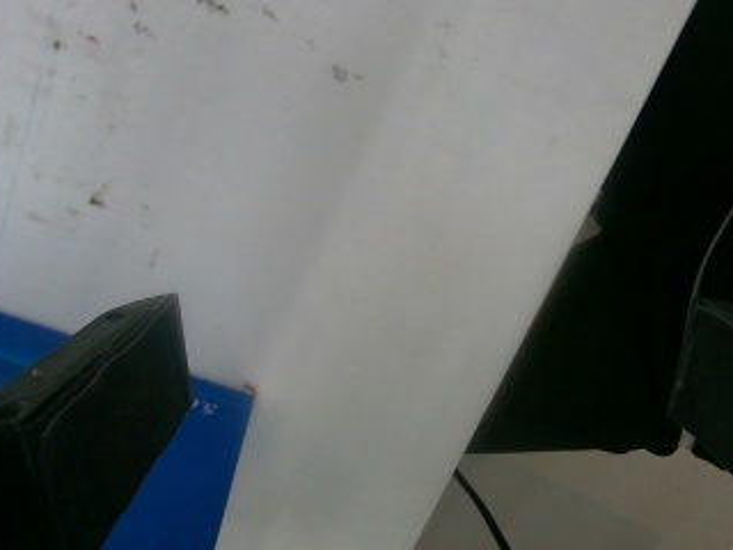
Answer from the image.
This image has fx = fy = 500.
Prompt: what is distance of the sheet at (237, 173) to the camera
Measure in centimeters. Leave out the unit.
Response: 26.6

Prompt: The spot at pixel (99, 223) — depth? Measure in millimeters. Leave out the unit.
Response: 267

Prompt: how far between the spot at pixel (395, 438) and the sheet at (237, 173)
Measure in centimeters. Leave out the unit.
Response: 18.9

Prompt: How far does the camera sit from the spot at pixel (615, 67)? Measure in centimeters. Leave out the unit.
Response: 26.7

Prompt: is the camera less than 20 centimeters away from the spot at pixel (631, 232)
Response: Nope.

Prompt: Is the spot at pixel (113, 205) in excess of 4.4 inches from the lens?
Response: Yep.

